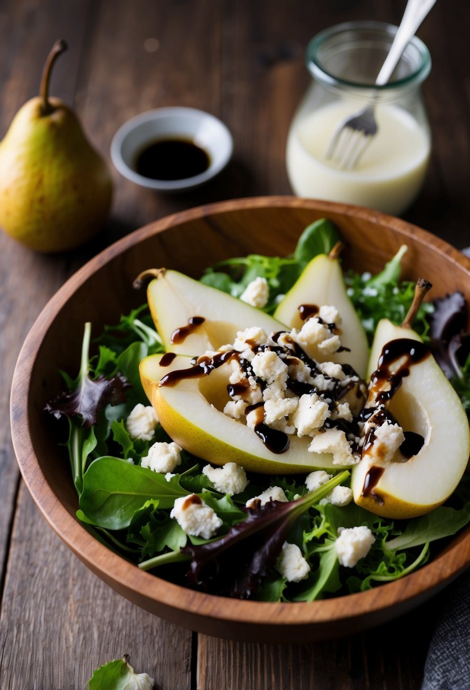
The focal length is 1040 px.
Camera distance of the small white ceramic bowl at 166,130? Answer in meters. about 0.659 meters
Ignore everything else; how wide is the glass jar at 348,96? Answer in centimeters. about 7.6 centimeters
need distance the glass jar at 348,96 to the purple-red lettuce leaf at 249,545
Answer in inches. about 11.1 inches
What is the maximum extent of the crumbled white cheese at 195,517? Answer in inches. about 0.8 inches
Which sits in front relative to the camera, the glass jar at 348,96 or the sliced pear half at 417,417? the sliced pear half
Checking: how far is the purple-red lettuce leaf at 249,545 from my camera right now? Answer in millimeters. about 393 millimeters
